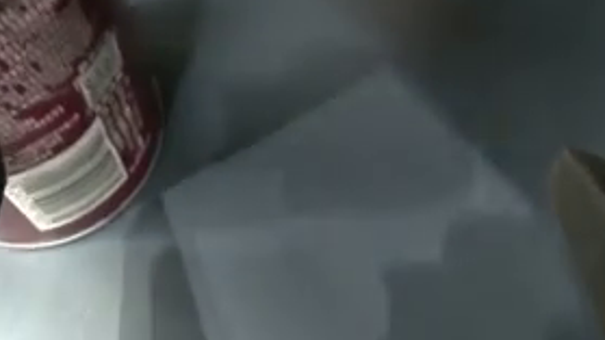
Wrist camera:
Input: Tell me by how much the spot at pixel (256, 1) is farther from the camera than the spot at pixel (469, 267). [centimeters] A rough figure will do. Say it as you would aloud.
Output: three centimetres
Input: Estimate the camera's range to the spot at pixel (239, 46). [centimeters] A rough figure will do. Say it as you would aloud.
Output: twenty centimetres
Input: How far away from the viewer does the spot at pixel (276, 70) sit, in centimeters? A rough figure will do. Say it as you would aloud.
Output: twenty centimetres
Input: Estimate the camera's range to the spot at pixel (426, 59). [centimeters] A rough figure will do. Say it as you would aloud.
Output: twenty centimetres
